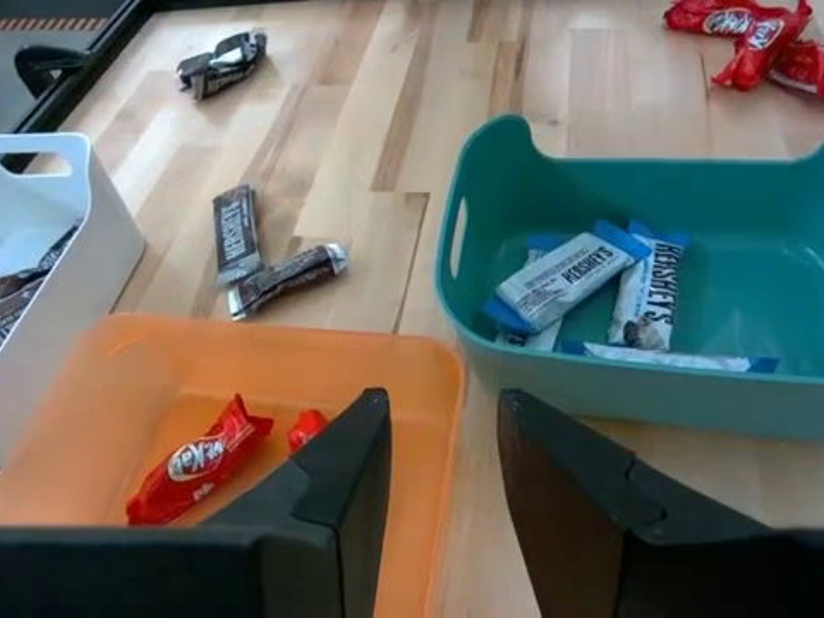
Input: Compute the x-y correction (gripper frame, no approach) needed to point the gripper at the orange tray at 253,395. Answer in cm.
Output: 8.3 to the left, 8.0 down
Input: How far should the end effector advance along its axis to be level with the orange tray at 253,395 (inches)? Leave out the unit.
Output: 6.1
